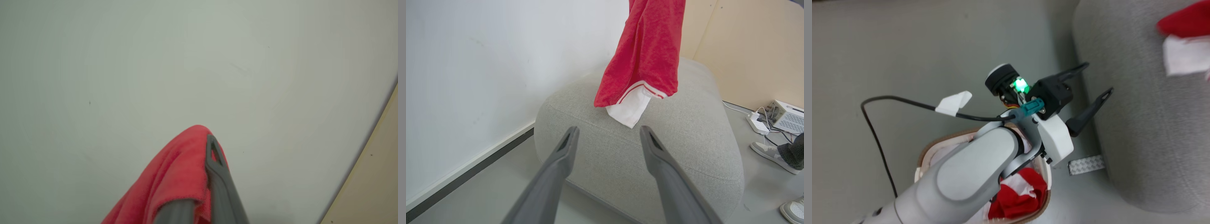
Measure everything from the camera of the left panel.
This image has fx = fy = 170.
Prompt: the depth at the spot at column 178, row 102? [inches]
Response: around 18.0 in

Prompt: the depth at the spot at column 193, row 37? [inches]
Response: around 17.1 in

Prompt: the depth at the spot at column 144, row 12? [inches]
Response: around 17.3 in

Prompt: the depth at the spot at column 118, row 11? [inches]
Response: around 16.7 in

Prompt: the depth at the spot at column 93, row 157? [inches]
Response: around 18.6 in

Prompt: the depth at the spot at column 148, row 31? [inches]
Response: around 17.5 in

